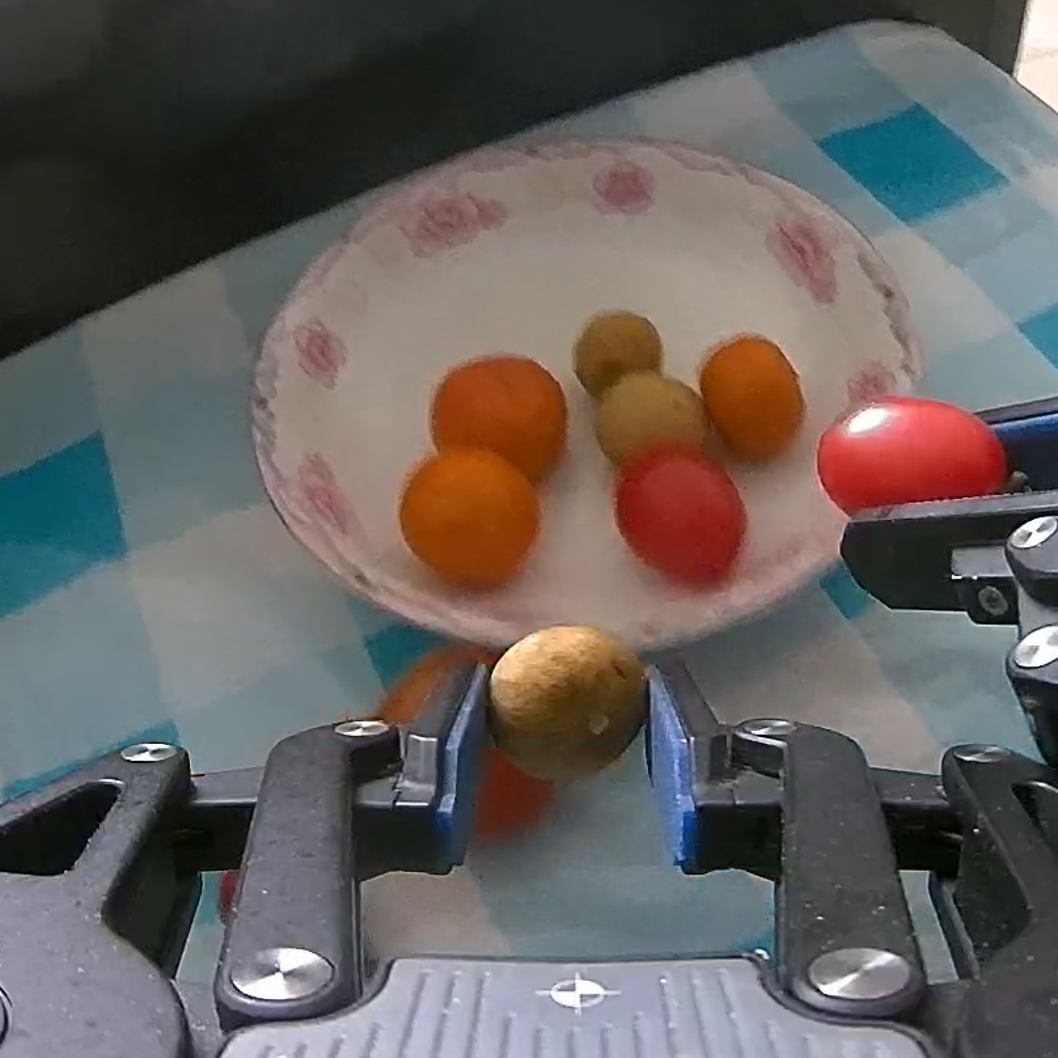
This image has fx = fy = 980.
Edge to edge, how wide is the tomato at column 677, row 504? No need to be exact.
Answer:
3 centimetres.
Distance of the small yellow-brown fruit at column 567, row 688 from the lens? No need to be exact.
Answer:
15 centimetres.
Now find how far the small yellow-brown fruit at column 567, row 688 is from the tomato at column 677, row 504. No need to be exact.
Answer:
9 centimetres.
Guess how far the plate at column 495, row 250 is from the lens. No need to be exact.
Answer:
31 centimetres.
So how far away from us is the tomato at column 677, row 504 in this picture? No need to be exact.
Answer:
23 centimetres.
